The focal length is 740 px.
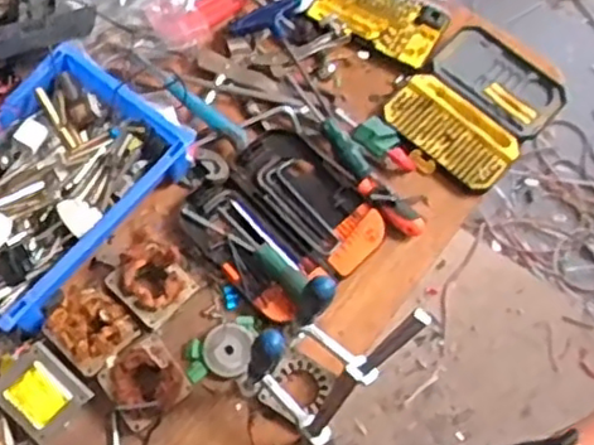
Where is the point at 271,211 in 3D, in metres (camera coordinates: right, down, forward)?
(-0.033, -0.015, 0.972)

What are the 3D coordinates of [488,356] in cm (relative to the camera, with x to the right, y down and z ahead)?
(44.2, 30.8, 171.8)

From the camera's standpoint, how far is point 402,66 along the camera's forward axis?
3.617ft

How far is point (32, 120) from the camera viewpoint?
35.20 inches

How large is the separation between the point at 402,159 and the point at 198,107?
286 mm

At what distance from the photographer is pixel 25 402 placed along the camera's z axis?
79.5 cm

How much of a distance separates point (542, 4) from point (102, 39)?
1795mm

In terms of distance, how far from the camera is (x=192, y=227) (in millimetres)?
951

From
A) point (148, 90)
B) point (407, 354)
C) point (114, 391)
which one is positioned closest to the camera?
point (114, 391)

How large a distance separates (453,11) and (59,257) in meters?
0.732

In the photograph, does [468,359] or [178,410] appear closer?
[178,410]

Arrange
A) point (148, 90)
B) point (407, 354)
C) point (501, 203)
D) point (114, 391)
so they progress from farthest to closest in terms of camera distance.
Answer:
point (501, 203) → point (407, 354) → point (148, 90) → point (114, 391)

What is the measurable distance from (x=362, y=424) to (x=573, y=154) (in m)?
1.029

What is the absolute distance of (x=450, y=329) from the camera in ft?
5.700

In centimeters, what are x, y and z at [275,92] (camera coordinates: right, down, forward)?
(-3.1, -18.4, 104.7)

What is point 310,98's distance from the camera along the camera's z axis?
3.418ft

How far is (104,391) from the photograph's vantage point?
2.775ft

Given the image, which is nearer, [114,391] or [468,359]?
[114,391]

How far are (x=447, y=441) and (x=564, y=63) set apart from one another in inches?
55.16

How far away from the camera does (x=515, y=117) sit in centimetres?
107.8

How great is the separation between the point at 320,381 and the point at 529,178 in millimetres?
1312

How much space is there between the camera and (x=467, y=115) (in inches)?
42.08

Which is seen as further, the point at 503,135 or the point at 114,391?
the point at 503,135
